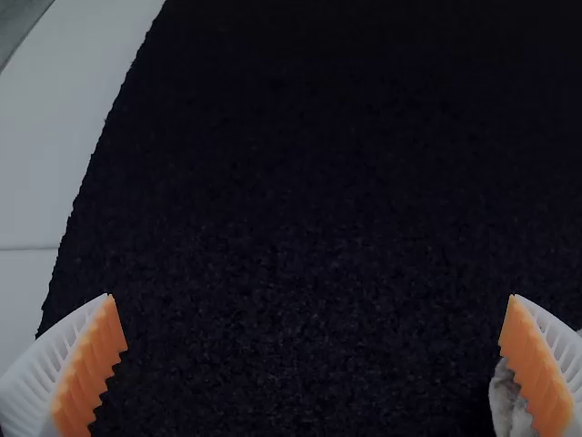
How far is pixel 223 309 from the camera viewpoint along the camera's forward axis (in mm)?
239

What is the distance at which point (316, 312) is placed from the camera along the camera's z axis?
0.774ft

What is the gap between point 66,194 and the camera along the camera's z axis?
12.20 inches

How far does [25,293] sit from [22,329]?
0.026 metres

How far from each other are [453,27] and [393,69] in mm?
88

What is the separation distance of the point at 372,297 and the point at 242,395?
78 mm

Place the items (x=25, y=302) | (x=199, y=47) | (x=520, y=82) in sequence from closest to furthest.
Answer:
(x=25, y=302), (x=520, y=82), (x=199, y=47)

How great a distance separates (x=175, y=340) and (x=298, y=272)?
7.1cm

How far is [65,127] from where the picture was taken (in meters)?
0.352

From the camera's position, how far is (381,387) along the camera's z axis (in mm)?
213

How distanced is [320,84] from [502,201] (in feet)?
0.489

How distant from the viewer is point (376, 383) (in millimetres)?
214

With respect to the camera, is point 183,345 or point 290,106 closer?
point 183,345

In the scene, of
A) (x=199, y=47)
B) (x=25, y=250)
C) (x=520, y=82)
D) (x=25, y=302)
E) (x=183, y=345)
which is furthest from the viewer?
(x=199, y=47)

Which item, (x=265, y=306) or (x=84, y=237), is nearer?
(x=265, y=306)

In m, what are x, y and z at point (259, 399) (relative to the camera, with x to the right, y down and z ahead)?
(-0.026, 0.077, 0.211)

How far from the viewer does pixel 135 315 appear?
0.780ft

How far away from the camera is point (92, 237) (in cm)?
26.8

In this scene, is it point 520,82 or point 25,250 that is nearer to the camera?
point 25,250

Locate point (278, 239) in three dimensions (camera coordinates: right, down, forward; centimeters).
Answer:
(-2.0, 0.7, 26.2)

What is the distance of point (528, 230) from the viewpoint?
0.257 metres

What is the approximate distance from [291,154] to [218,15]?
196 millimetres

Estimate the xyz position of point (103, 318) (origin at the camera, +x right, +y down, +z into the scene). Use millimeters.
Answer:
(-52, 22, 109)
